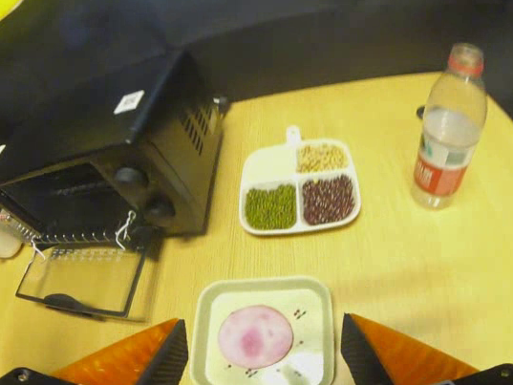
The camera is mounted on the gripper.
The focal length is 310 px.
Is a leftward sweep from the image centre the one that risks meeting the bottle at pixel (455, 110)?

No

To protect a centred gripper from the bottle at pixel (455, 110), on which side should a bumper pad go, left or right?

Right

